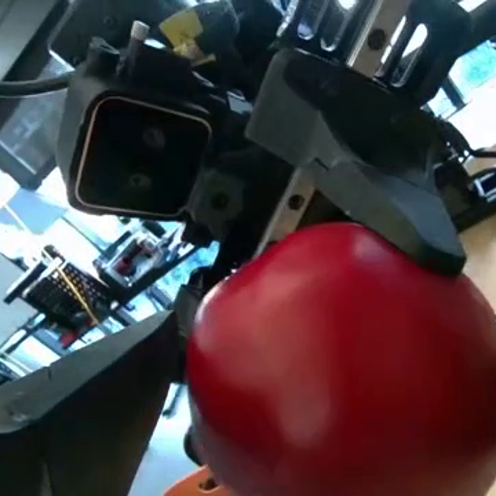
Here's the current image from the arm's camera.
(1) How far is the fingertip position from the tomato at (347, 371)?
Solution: 2.9cm
